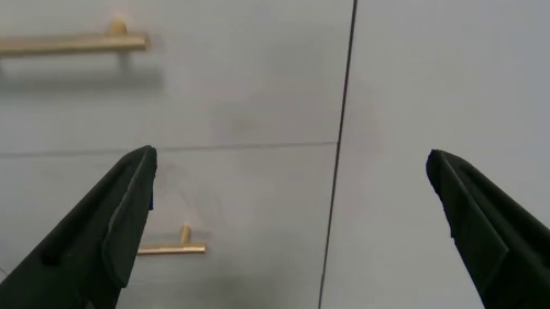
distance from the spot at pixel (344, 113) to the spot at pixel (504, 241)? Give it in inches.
roughly 9.2in
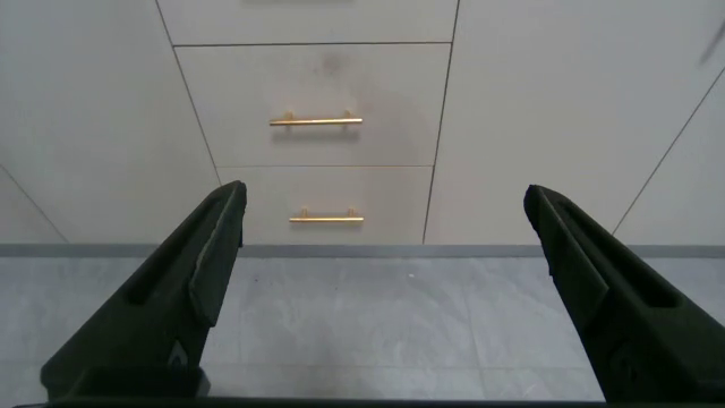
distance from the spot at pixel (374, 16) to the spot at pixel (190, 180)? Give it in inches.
roughly 19.4in
